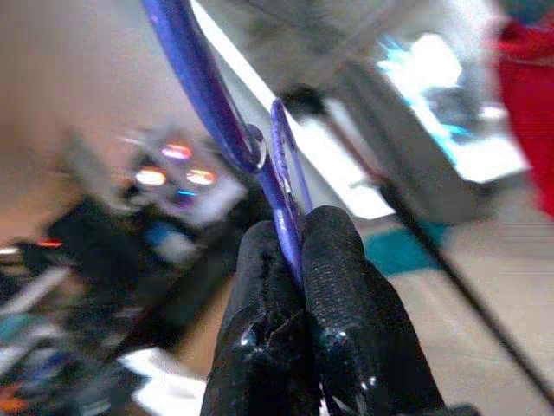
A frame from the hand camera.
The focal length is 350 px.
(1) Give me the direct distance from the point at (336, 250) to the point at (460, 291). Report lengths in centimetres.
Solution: Approximately 59 cm.
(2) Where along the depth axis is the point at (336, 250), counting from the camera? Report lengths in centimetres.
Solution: Roughly 7 cm from the viewpoint.
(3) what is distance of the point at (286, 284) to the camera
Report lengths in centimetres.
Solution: Its depth is about 7 cm.
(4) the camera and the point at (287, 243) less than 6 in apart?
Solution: Yes
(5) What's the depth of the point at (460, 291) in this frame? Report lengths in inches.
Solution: It's 23 in away.
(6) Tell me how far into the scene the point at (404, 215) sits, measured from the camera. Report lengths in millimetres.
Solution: About 520 mm from the camera.
